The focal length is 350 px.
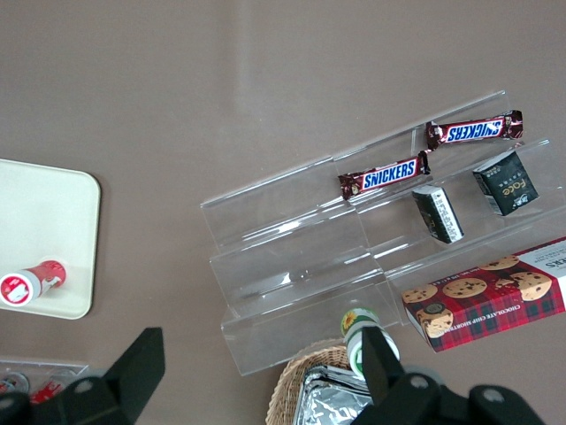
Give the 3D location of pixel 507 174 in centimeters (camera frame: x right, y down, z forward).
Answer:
(29.0, -4.7, 46.9)

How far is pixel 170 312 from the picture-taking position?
603 millimetres

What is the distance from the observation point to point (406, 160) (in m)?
0.506

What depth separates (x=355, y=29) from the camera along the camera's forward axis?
21.41 inches

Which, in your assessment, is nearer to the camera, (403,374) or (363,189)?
(403,374)

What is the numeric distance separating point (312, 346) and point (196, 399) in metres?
0.253

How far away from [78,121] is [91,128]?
0.023m

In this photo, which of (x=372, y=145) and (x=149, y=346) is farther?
(x=372, y=145)

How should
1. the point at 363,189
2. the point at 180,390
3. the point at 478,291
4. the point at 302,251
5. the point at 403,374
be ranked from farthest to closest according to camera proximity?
the point at 180,390, the point at 302,251, the point at 363,189, the point at 478,291, the point at 403,374

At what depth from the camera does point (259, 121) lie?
562 millimetres

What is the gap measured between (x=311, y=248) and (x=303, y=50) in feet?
1.012

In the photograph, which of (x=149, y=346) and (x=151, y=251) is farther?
(x=151, y=251)

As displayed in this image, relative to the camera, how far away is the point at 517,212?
51.8 cm

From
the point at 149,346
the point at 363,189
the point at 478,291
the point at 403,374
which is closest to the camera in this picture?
the point at 403,374

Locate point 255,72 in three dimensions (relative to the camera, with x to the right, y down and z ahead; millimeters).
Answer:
(-52, -217, 553)

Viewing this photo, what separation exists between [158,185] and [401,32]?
17.87 inches

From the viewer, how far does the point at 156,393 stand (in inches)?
24.90

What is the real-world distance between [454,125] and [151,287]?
0.547 meters

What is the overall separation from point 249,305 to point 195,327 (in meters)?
0.125

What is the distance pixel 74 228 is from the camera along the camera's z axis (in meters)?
0.585

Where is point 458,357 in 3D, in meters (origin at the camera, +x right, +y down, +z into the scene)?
(0.294, 0.255, 0.611)

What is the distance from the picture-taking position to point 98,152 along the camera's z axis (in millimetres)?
570

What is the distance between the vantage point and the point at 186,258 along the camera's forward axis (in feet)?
1.940
